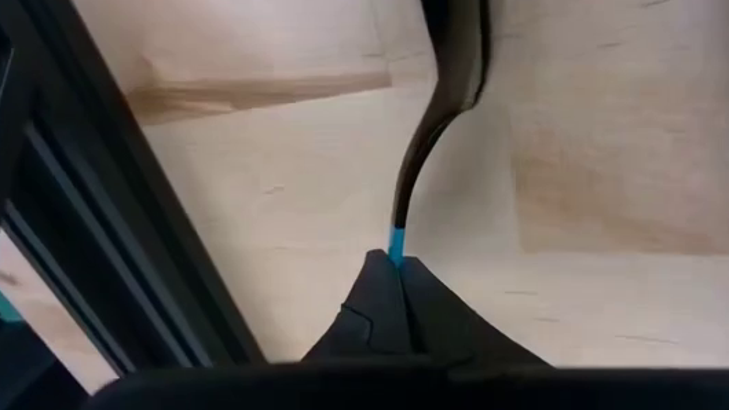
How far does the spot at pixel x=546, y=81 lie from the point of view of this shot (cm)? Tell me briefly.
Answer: The spot at pixel x=546, y=81 is at a depth of 8.0 centimetres.
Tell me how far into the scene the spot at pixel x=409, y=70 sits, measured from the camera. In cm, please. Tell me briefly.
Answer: From where the picture was taken, the spot at pixel x=409, y=70 is about 8.9 centimetres away.
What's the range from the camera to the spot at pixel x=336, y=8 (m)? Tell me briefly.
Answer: The spot at pixel x=336, y=8 has a depth from the camera of 0.087 metres.
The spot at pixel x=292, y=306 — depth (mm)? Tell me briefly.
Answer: Along the camera's viewing axis, the spot at pixel x=292, y=306 is 152 millimetres out.
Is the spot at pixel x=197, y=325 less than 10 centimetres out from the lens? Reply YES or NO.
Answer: NO.
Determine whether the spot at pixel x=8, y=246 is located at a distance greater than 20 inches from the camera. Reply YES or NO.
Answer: NO.
